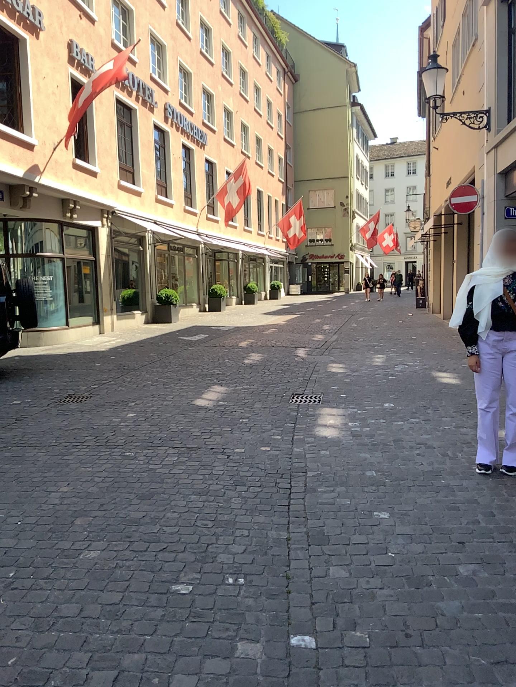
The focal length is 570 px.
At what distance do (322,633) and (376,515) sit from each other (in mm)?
1191

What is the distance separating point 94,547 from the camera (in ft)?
9.61

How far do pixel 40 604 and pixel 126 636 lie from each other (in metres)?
0.46

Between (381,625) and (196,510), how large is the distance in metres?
1.46

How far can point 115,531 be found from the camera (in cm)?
312

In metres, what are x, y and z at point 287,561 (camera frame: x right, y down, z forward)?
(0.14, 1.07, 2.81)

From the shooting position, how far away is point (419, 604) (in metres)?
2.39

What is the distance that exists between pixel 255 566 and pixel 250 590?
22 centimetres

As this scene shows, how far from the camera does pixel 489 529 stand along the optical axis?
121 inches

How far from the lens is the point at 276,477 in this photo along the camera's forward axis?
3.99 meters

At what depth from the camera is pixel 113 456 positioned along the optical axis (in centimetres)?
449

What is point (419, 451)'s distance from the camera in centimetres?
446

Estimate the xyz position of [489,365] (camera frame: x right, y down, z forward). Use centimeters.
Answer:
(153, 16, 381)

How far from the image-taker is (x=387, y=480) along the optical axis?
3.87 meters

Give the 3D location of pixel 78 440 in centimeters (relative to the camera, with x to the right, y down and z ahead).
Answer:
(-157, 86, 497)

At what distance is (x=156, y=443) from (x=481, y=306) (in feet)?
9.17

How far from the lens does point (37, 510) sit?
11.3 ft
